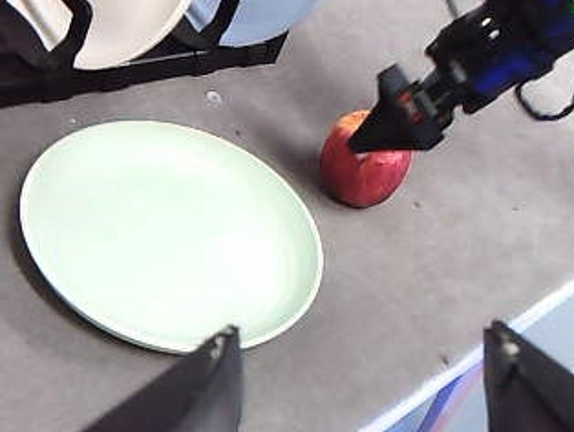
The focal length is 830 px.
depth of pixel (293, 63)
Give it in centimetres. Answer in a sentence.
Its depth is about 78.8cm.
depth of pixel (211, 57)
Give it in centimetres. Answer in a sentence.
Its depth is about 71.6cm.
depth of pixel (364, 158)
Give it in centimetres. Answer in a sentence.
Its depth is about 63.7cm.
